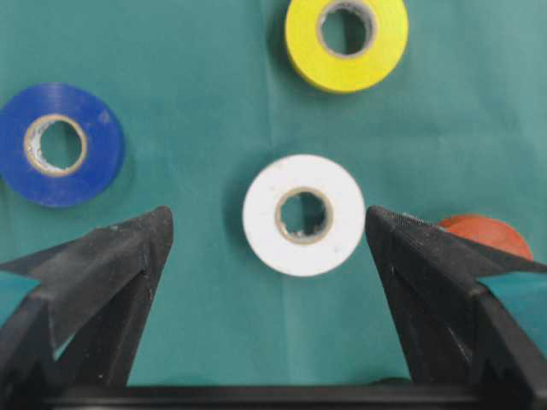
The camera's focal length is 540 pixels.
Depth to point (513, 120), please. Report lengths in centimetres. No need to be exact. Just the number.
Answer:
36
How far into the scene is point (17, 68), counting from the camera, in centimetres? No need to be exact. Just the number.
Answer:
34
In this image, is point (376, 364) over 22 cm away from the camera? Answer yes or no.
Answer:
Yes.
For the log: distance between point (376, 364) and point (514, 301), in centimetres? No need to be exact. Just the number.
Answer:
30
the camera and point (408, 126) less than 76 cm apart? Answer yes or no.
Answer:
Yes.
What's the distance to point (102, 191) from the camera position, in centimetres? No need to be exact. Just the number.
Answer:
35
